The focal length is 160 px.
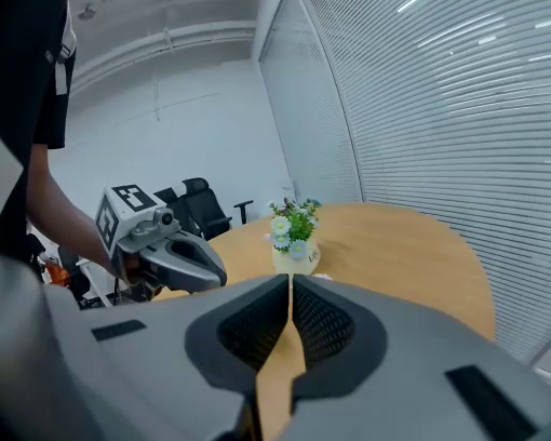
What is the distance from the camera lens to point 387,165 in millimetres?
620

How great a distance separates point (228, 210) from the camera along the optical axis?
6.492 feet

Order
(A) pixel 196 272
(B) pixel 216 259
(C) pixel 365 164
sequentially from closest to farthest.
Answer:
1. (A) pixel 196 272
2. (B) pixel 216 259
3. (C) pixel 365 164

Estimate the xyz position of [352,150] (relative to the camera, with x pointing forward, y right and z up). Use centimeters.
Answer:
(77.6, 42.0, 37.6)

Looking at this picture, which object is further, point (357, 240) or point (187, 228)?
point (187, 228)

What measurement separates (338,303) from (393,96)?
0.765 m

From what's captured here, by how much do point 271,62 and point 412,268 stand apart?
6.319 ft

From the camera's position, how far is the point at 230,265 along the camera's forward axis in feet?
1.741

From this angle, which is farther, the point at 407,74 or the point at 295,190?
the point at 295,190

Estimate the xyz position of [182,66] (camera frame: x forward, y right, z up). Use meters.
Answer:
(1.415, -1.277, 1.900)

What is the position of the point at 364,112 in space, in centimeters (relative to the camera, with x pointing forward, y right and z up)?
(60.3, 42.0, 50.6)

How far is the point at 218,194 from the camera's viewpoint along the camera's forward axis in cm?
190.7

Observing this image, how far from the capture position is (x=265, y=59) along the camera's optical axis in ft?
4.194

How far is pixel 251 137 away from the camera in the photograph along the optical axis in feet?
5.902

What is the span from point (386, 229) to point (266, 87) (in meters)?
1.939

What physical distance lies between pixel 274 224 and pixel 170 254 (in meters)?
0.179

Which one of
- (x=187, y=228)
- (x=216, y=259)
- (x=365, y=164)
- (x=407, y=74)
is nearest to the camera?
(x=216, y=259)

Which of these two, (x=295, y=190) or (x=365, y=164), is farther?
(x=295, y=190)

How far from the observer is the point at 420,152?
43.7 centimetres

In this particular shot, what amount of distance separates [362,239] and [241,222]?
1728 mm

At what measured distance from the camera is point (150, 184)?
169.9 centimetres

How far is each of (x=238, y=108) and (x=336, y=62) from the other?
57.29 inches

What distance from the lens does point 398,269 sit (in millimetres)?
293
